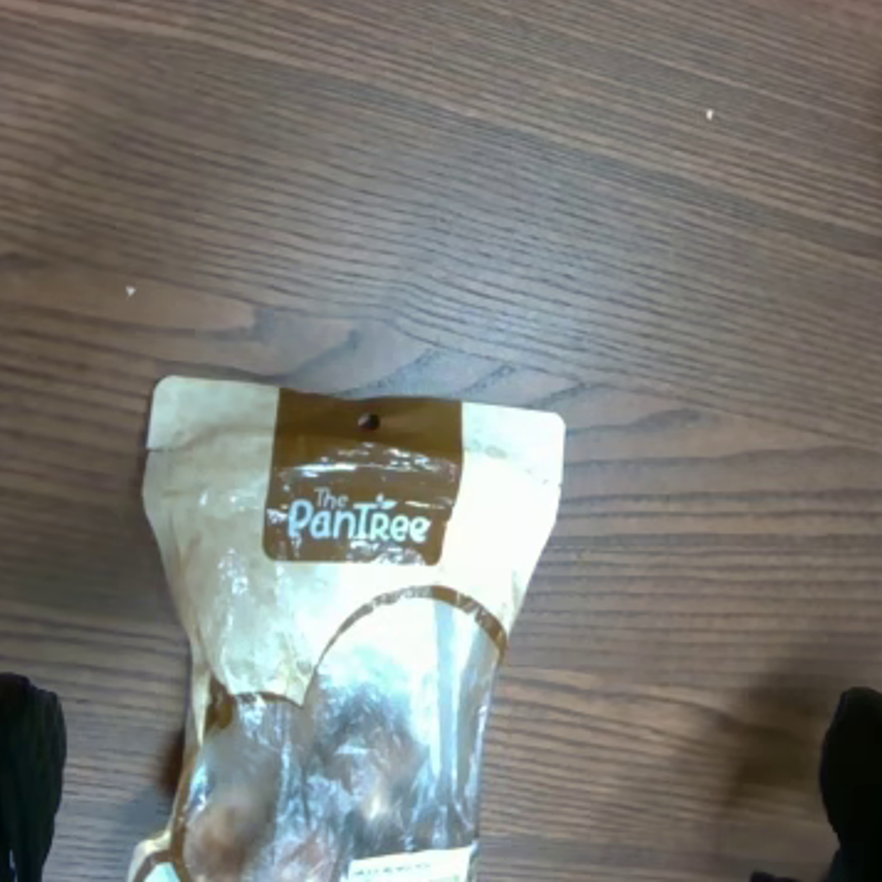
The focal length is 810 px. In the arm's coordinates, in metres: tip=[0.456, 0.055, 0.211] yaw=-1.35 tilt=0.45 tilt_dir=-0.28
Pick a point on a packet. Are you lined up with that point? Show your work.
Packet: pixel (352, 512)
Where the gripper would land: (306, 499)
Error right in the image ≈ 0.017 m
Error up in the image ≈ -0.005 m
Image right, in the arm's axes = (cos(yaw), sin(yaw)) = (cos(-1.35), sin(-1.35)) = (0.219, -0.976)
Image up, in the arm's axes = (-sin(yaw), cos(yaw)) = (0.976, 0.219)
Move = error right * image right + error up * image up = 0.017 * (0.219, -0.976) + (-0.005) * (0.976, 0.219) = (-0.001, -0.018) m
Target = tip + move = (0.456, 0.055) + (-0.001, -0.018) = (0.455, 0.037) m
Length of the move = sqrt((-0.001)^2 + (-0.018)^2) = 0.018 m
Lined up (within 0.02 m)? 0.018 < 0.02, so yes
